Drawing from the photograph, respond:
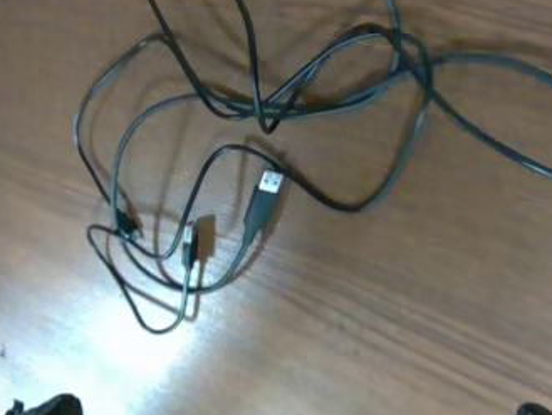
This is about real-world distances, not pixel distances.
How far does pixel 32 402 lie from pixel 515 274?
1.585 ft

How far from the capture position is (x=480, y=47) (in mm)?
257

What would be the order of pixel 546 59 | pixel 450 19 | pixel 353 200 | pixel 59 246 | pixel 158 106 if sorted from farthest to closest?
pixel 59 246, pixel 158 106, pixel 353 200, pixel 450 19, pixel 546 59

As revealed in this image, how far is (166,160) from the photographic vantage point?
1.263ft

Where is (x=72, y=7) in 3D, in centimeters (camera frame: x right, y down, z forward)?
(-15.0, -14.8, 41.7)

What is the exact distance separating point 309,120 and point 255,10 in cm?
7.3

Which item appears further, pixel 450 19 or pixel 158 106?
pixel 158 106

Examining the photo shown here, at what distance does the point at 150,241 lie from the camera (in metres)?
0.408

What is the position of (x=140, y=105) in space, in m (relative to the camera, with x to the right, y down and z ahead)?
(-0.095, -0.072, 0.392)

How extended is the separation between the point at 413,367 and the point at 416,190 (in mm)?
100

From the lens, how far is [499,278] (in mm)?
266

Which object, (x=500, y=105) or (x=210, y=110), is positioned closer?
(x=500, y=105)

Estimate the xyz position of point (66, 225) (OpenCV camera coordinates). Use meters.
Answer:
(-0.175, 0.016, 0.463)

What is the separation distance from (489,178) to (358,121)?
0.076 metres

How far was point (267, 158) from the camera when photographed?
0.335m

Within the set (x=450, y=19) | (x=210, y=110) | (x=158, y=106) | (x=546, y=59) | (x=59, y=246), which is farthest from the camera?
(x=59, y=246)

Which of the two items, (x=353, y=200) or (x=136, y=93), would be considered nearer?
(x=353, y=200)

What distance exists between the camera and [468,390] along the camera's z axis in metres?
0.284

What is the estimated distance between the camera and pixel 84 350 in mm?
478

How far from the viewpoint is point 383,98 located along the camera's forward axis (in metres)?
0.288

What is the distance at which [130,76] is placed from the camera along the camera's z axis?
39.3 centimetres

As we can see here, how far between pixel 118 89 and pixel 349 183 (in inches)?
7.71

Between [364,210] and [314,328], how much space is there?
0.084 meters
